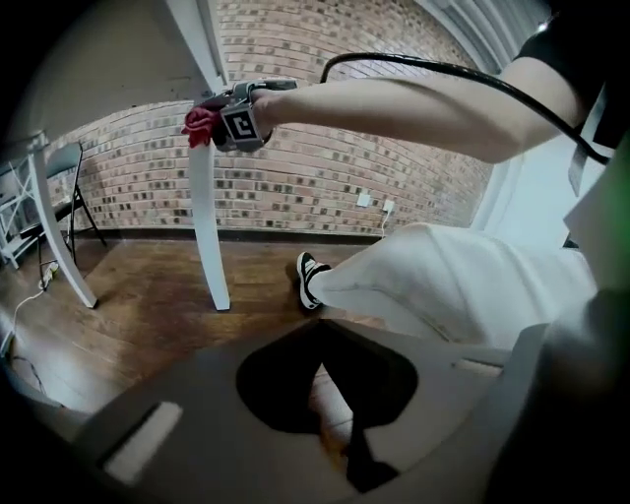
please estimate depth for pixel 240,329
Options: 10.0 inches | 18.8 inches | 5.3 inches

18.8 inches

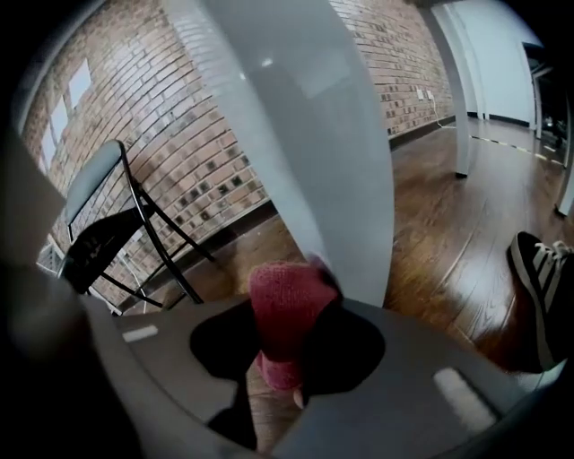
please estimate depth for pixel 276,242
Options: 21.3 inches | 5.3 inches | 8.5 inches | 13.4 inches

21.3 inches

